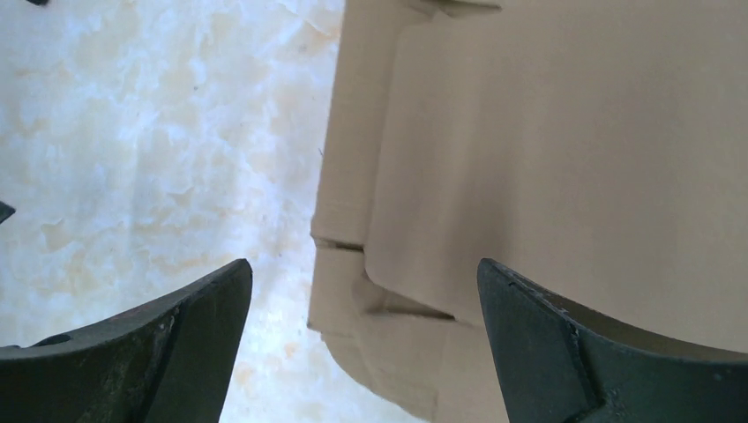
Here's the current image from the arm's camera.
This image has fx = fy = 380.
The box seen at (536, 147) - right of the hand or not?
Yes.
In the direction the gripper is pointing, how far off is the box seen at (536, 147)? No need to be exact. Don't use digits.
Eight centimetres.
